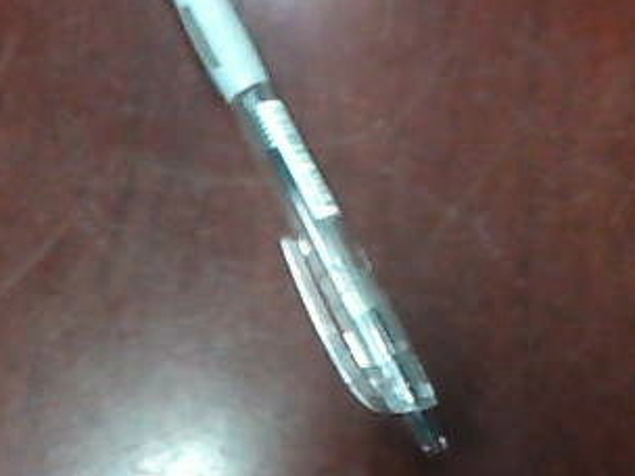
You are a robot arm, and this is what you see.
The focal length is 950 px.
**Tell me how far it is between point 272,458 and point 468,330. (in meters) No need to be exact.**
Roughly 0.05 metres.

**Work out how far point 510,159 is from the camera's viewpoint. (in meters) No need to be exact.**
Point 510,159 sits about 0.21 metres away.

**If I'm looking through this camera, how far away is point 468,330, in meters? No need to be exact.**
Estimated at 0.20 metres.

**Tell me the distance between point 491,274 and point 623,245. (in meters) No need to be exact.**
That's roughly 0.03 metres.

**Estimate the camera's range to point 272,458. (in meters) No need to be exact.**
Approximately 0.19 metres.

**depth of point 491,274
(in meters) No need to be exact.**
Its depth is about 0.20 metres.

**Distance from camera to point 623,245: does it exceed 0.1 metres?**
yes

**Looking at this photo, what's the depth of point 510,57, in meters? No need to be exact.**
Its depth is about 0.22 metres.

